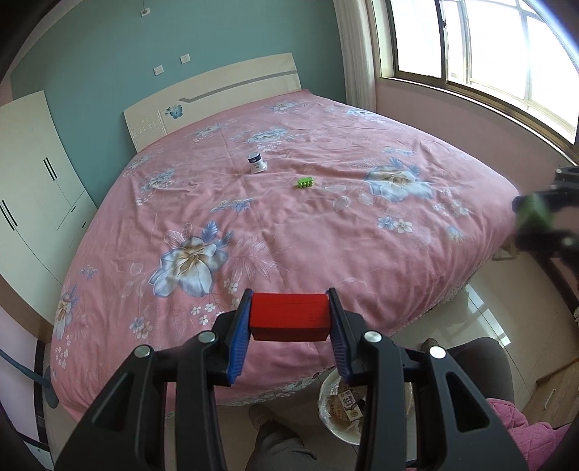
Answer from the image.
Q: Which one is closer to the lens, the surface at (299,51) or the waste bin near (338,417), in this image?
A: The waste bin near (338,417).
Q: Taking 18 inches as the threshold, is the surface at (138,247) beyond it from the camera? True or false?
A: True.
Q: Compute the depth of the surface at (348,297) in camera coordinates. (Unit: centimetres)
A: 38.1 centimetres.
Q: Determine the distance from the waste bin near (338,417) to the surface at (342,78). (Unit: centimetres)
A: 285.2 centimetres.
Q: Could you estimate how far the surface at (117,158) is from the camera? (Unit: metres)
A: 1.712 metres.
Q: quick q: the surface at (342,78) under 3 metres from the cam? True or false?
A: True.
